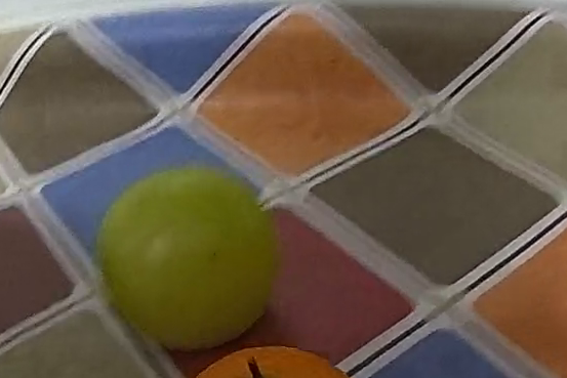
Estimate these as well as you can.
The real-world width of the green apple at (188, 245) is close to 48 mm.
